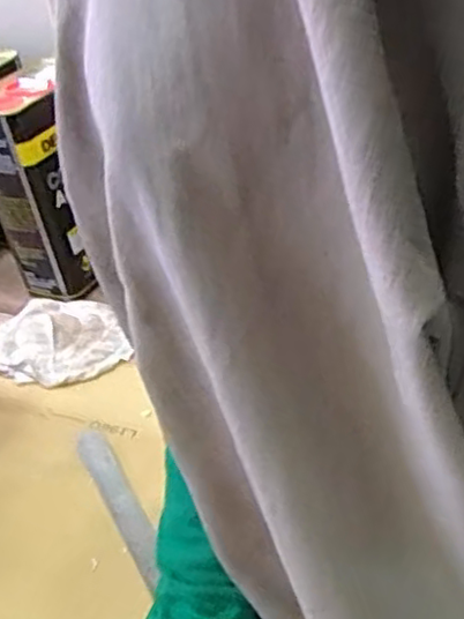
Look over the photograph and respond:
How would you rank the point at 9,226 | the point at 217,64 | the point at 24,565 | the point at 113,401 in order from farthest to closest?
the point at 9,226, the point at 113,401, the point at 24,565, the point at 217,64

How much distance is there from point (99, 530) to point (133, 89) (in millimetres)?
557

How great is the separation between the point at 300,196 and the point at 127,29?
0.051 metres

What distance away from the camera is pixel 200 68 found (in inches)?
6.48

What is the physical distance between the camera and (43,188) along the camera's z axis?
0.897 meters

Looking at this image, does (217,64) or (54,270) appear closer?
(217,64)

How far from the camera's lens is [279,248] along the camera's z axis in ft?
0.605

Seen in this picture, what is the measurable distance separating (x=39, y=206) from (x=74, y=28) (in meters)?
0.732

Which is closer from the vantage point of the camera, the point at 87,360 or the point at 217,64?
the point at 217,64

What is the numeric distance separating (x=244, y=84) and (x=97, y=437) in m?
0.633

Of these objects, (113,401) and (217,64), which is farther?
(113,401)

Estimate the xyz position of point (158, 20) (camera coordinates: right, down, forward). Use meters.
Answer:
(-0.015, -0.059, 0.165)

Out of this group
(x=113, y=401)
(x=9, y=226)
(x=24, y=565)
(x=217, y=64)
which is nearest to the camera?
(x=217, y=64)

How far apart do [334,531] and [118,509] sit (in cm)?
48.2

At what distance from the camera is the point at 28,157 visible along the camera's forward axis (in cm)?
87.2

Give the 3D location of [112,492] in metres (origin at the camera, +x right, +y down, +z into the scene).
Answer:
(-0.108, 0.169, 0.688)

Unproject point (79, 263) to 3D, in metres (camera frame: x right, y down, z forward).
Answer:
(-0.187, -0.053, 0.970)

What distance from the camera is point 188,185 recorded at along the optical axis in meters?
0.176

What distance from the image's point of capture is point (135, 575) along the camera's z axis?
2.054ft

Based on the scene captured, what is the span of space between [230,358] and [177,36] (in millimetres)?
76

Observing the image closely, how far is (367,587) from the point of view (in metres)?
0.228

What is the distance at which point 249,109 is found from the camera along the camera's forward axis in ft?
0.544

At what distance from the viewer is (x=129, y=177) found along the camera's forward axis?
7.09 inches
